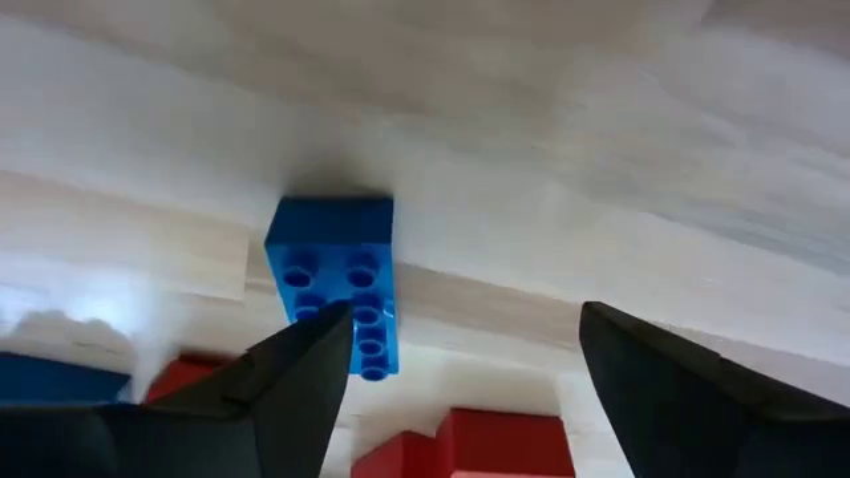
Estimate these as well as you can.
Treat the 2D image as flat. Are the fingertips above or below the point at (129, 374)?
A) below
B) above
B
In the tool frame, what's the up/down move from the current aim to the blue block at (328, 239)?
up by 0.019 metres
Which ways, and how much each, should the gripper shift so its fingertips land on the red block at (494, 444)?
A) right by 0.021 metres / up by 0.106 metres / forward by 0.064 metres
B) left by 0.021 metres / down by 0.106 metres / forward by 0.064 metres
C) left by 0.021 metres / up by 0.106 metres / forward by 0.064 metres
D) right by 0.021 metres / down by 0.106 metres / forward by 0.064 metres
D
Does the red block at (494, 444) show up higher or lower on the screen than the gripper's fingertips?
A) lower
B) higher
A
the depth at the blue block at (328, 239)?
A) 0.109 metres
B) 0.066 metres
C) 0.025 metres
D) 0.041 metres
A
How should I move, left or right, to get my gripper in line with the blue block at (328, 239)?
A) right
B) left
B
